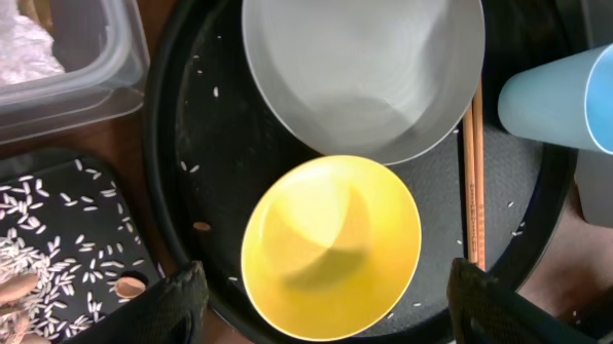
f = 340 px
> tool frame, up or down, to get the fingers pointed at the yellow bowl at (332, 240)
Down
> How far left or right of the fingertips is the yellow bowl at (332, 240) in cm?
0.3 cm to the right
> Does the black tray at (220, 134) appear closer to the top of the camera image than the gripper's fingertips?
Yes
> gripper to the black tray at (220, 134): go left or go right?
Left
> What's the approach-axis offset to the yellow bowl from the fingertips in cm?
13.2 cm
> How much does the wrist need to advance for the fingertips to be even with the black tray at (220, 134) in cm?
13.9 cm
